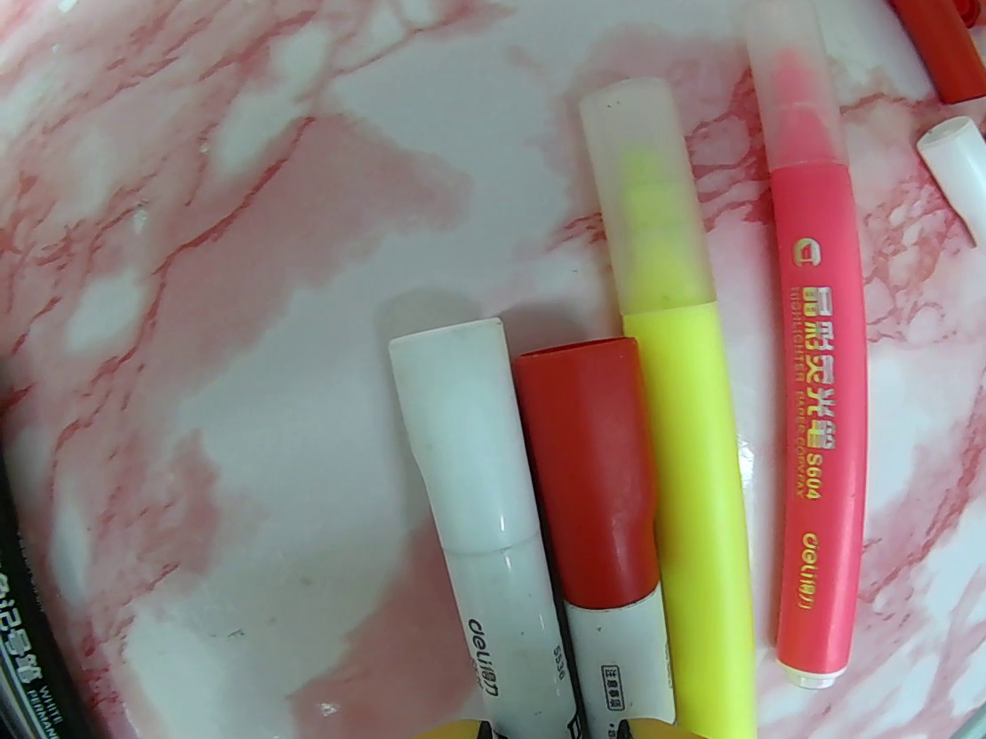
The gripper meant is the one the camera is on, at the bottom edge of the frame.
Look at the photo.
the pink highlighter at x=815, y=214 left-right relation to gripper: right
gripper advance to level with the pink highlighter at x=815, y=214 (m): 0.03
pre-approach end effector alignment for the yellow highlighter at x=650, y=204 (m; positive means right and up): +0.02, +0.08
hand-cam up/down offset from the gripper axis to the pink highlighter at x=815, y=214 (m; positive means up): +0.08
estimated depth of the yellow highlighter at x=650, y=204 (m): 0.08
